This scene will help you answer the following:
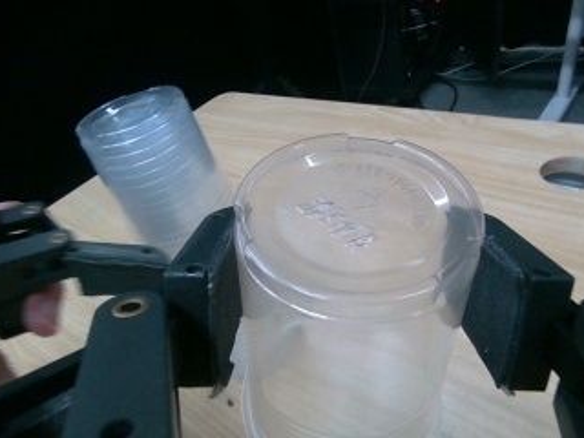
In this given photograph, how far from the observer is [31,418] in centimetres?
6.5

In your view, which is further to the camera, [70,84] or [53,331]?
[70,84]

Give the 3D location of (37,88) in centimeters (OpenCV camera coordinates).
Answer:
(-64.8, -33.3, 103.2)

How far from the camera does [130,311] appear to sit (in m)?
0.069

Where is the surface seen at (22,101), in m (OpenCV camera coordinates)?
(-0.672, -0.295, 1.013)

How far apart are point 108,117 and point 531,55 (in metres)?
2.114

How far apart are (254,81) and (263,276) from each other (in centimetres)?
169.9

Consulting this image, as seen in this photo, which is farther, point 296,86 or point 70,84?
point 296,86

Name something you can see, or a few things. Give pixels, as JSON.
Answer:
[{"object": "clear plastic cup", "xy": [351, 302]}]

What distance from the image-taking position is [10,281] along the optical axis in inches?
5.77

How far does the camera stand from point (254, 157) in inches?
19.73

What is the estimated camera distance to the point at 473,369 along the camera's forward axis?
0.235 meters

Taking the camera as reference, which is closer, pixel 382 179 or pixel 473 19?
pixel 382 179

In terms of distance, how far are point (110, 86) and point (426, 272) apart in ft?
4.282

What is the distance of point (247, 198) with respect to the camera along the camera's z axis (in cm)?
8.5

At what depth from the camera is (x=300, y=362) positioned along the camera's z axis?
0.261ft

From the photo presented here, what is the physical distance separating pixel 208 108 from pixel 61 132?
0.651 m

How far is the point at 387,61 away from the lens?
152.7 centimetres
